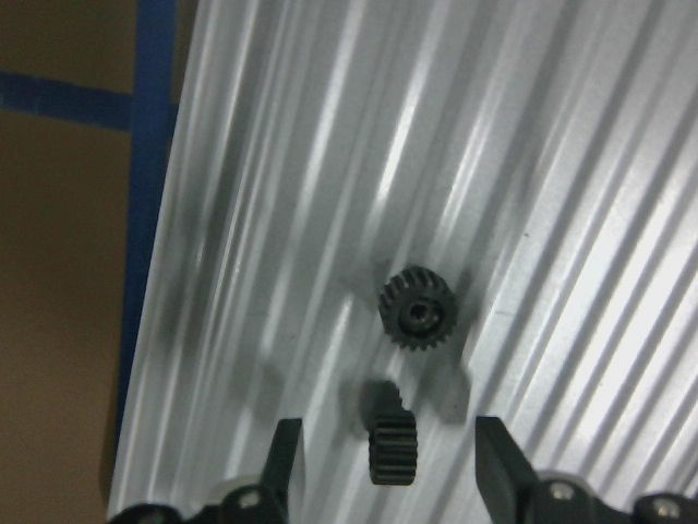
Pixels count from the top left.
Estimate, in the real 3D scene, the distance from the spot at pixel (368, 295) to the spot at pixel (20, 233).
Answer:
Straight line: 0.103 meters.
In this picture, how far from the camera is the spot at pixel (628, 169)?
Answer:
Its depth is about 0.137 meters.
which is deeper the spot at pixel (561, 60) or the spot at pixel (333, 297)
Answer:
The spot at pixel (333, 297).
